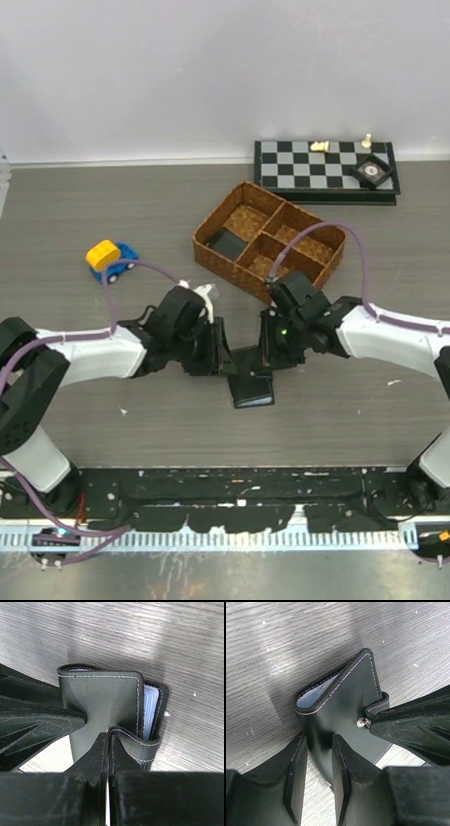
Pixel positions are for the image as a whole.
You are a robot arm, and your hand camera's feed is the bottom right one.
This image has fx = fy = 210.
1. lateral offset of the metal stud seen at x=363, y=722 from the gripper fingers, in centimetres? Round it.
Best guess: 4 cm to the right.
